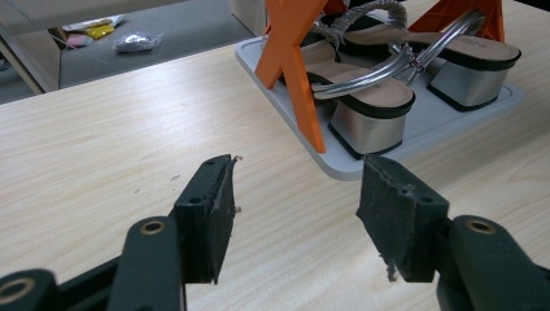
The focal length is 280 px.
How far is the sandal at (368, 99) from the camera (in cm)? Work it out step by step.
Real span ≈ 7.4 cm
Edges: (312, 86), (408, 109)
Span in pixels = √((408 - 312)² + (109 - 86)²) = 99 px
Distance from the camera = focal length × real span / span in pixels = 280 × 7.4 / 99 = 20.9 cm
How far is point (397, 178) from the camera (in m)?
0.084
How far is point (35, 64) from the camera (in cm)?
134.8
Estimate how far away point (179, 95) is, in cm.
33.1
